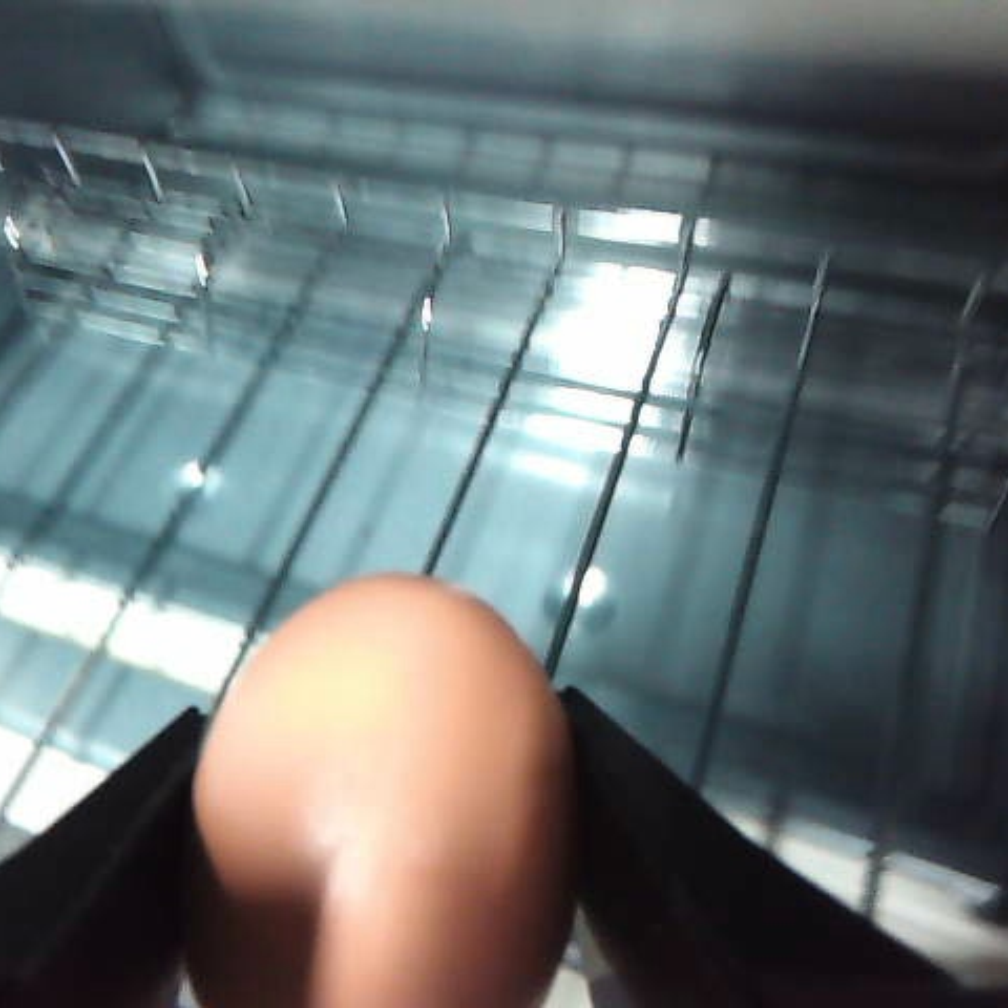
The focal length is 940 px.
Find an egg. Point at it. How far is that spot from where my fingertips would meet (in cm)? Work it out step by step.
Where the fingertips would meet: at (383, 728), depth ≈ 12.3 cm
Egg: at (385, 786), depth ≈ 9.0 cm
Forward = object depth − fingertip depth = 9.0 − 12.3 = -3.3 cm
Right of the fingertips ≈ 0.0 cm
Down from the fingertips ≈ -0.2 cm
Total distance = √(forward² + right² + down²) = √((-3.3)² + 0.0² + (-0.2)²) = 3.3 cm
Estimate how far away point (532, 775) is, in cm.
9.6
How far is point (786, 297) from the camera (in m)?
0.241
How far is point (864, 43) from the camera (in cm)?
23.6
